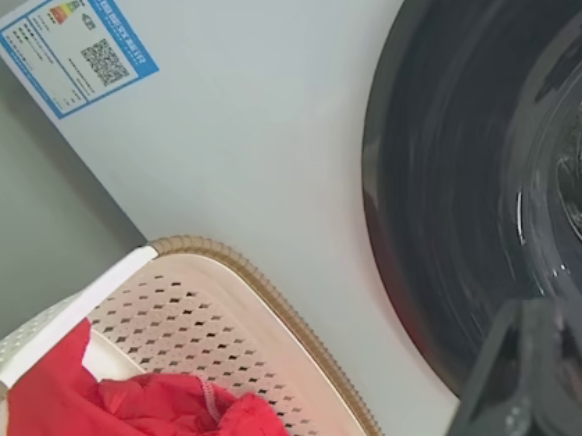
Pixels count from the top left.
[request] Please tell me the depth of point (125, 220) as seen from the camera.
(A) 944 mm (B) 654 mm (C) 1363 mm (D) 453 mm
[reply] (B)
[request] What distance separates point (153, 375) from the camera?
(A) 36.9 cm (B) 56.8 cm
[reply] (B)
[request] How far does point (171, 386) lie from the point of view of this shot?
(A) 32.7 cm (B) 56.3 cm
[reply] (B)
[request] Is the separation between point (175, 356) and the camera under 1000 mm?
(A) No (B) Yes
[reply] (B)
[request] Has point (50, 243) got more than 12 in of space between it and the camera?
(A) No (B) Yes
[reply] (B)
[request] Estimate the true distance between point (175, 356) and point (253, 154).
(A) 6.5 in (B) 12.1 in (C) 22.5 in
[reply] (A)
